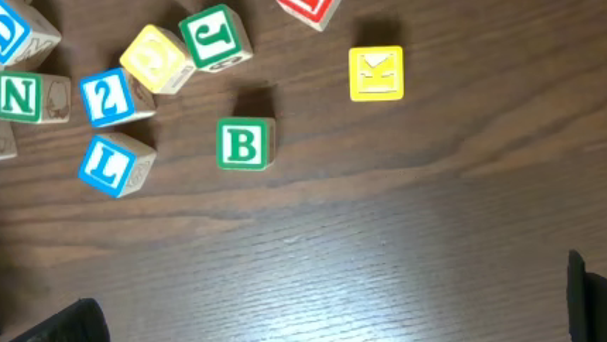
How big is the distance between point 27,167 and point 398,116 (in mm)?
258

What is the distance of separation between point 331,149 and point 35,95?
186mm

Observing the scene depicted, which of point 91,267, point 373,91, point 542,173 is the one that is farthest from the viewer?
point 91,267

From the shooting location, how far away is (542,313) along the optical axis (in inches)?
11.73

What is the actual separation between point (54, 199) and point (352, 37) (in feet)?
0.768

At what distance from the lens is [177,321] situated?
330 mm

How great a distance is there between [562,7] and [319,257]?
22.1cm

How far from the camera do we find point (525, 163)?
11.26 inches

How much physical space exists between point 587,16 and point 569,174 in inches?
3.88

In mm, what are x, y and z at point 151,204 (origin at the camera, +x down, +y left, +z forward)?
(23, 104, 320)

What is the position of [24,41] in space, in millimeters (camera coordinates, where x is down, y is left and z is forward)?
(-79, 169, 283)

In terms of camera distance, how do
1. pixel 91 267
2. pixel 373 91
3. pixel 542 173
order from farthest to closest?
pixel 91 267
pixel 542 173
pixel 373 91

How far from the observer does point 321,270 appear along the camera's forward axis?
1.024ft

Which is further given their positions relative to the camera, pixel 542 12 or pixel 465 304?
pixel 465 304

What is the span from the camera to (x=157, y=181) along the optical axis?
0.317m

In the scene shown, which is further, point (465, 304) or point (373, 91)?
point (465, 304)

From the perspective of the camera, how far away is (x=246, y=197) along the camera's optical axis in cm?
31.1

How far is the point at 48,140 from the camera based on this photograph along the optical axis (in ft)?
1.057

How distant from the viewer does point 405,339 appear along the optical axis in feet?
1.022

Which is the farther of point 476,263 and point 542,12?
point 476,263

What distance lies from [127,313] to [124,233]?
0.058m

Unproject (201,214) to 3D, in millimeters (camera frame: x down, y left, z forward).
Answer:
(29, 69, 317)

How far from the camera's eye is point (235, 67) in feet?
0.984
